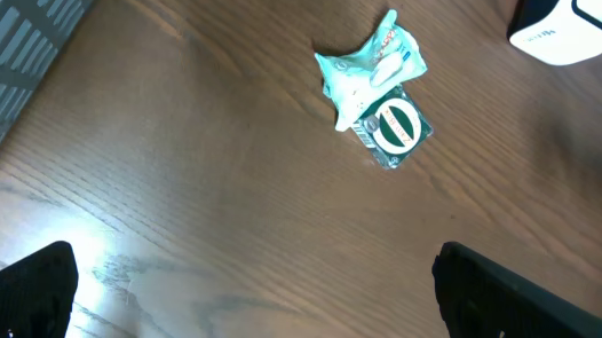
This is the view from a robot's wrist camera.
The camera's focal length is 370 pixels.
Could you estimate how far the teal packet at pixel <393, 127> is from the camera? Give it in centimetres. The teal packet at pixel <393, 127> sits about 37.5 cm away.
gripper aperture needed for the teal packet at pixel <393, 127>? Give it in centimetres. Around 6.7 cm across.
